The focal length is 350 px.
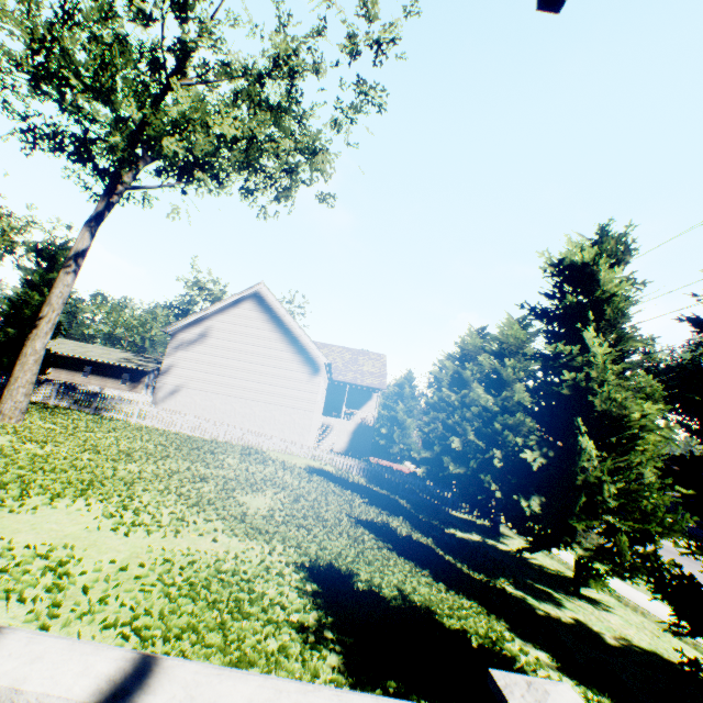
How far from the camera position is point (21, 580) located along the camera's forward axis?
13.1 ft

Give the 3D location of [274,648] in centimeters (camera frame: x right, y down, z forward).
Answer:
(-90, 344, 407)

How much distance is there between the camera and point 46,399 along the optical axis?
69.4 feet

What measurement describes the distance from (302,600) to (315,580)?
954mm

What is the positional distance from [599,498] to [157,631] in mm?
10979

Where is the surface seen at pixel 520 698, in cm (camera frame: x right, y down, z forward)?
(83, 171, 174)

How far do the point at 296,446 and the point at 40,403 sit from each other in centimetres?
1511

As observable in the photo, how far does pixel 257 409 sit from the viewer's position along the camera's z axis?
73.6ft

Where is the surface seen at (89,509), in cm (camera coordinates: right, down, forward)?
(-468, 281, 627)

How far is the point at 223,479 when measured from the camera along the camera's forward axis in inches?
424

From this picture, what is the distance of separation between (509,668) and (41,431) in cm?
1455

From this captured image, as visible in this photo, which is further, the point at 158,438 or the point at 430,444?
the point at 430,444

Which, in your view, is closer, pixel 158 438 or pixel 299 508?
pixel 299 508

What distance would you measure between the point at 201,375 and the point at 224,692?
2294 centimetres

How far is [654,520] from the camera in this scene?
402 inches

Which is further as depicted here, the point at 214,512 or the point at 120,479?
the point at 120,479

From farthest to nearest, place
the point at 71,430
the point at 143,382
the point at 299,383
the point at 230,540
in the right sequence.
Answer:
the point at 143,382, the point at 299,383, the point at 71,430, the point at 230,540

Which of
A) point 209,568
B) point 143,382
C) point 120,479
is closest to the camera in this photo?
point 209,568

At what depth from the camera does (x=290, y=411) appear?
22469mm

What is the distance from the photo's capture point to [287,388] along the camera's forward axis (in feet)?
74.6

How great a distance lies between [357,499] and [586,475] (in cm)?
770

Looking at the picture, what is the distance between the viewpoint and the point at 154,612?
13.5 feet

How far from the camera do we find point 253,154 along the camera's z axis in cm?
1677
